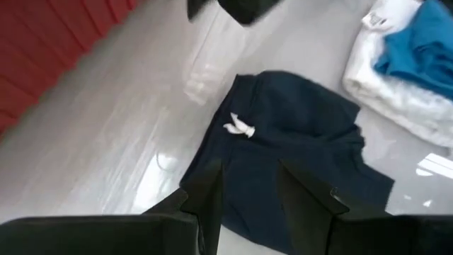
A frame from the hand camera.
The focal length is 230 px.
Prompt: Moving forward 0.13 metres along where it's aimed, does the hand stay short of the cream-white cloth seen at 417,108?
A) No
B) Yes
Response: B) Yes

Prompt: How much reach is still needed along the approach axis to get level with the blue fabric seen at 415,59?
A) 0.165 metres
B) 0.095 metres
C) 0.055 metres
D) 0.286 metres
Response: D) 0.286 metres

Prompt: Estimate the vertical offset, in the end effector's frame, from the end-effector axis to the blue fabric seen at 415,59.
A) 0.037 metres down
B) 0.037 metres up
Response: B) 0.037 metres up

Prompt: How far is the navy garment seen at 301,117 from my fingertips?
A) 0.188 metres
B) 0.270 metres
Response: B) 0.270 metres

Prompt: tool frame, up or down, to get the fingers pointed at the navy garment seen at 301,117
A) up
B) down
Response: B) down

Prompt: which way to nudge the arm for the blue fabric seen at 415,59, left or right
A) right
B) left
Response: A) right

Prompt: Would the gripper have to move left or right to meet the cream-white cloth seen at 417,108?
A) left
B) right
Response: B) right

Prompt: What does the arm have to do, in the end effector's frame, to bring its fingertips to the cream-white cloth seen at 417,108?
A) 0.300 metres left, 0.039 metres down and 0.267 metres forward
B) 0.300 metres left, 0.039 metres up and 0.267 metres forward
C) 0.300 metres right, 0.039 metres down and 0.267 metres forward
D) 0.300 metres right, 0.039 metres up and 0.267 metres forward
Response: C) 0.300 metres right, 0.039 metres down and 0.267 metres forward

